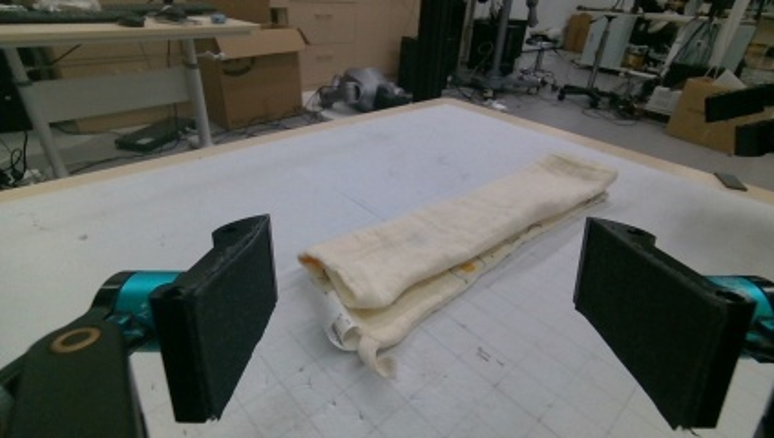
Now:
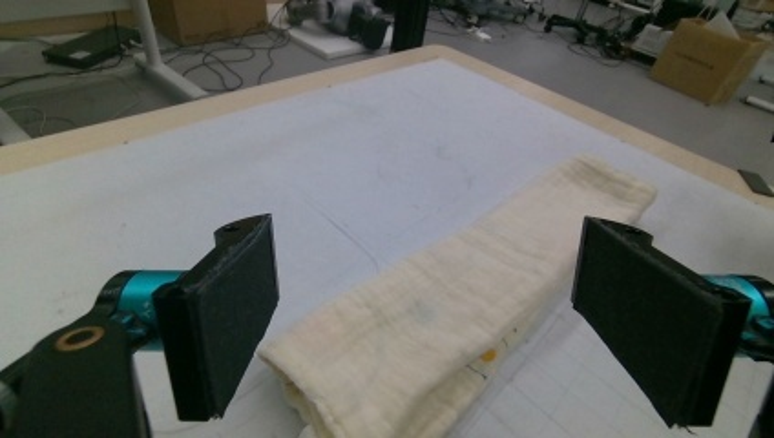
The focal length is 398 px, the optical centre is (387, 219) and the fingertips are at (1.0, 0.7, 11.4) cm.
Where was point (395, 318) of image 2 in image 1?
[397, 243]
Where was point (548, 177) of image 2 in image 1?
[527, 168]
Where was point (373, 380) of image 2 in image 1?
[379, 274]
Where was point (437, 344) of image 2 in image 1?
[427, 253]
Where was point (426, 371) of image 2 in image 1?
[417, 265]
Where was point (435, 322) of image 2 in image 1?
[427, 245]
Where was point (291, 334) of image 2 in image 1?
[322, 245]
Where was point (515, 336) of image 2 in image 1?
[492, 260]
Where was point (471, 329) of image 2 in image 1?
[454, 245]
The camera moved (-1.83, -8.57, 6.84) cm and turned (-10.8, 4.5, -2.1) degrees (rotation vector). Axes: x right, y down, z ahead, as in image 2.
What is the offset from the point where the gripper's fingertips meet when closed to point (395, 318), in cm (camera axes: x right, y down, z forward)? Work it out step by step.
Same point in image 1: (397, 243)
Lens distortion: small
With the camera's turn undone = (397, 243) rotated by (10.8, -4.5, 2.1) degrees = (366, 167)
Parallax in y = 167 − 318 = -151 px
Pixels from centre = 167 − 219 = -52 px
Depth = (focal length × move down − pixels from centre × move ahead) ÷ parallax = (398 × (-8.57) − (-52) × 6.84) ÷ (-151) = (-3410.86 − (-355.68)) ÷ (-151) = -3055.18 ÷ (-151) = 20.2 cm
Right of the camera = (x − centre x) × depth ÷ focal length = (395 − 387) × 20.2 ÷ 398 = 0.4 cm
Down from the camera = (y − centre y) × depth ÷ focal length = (318 − 219) × 20.2 ÷ 398 = 5.0 cm
Offset = (right, down, depth) − fingertips = (0.4, 5.0, 20.2) − (1.0, 0.7, 11.4) = (-0.6, 4.3, 8.8) cm
Between the fingers? no
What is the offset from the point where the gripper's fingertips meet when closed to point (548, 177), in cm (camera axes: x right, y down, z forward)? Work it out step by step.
Same point in image 1: (527, 168)
Lens distortion: small
With the camera's turn undone = (527, 168) rotated by (10.8, -4.5, 2.1) degrees = (501, 96)
Parallax in y = 96 − 177 = -81 px
Pixels from centre = 96 − 219 = -123 px
Depth = (focal length × move down − pixels from centre × move ahead) ÷ parallax = (398 × (-8.57) − (-123) × 6.84) ÷ (-81) = (-3410.86 − (-841.32)) ÷ (-81) = -2569.54 ÷ (-81) = 31.7 cm
Right of the camera = (x − centre x) × depth ÷ focal length = (548 − 387) × 31.7 ÷ 398 = 12.8 cm
Down from the camera = (y − centre y) × depth ÷ focal length = (177 − 219) × 31.7 ÷ 398 = -3.3 cm
Offset = (right, down, depth) − fingertips = (12.8, -3.3, 31.7) − (1.0, 0.7, 11.4) = (11.8, -4.0, 20.3) cm
Between the fingers? no
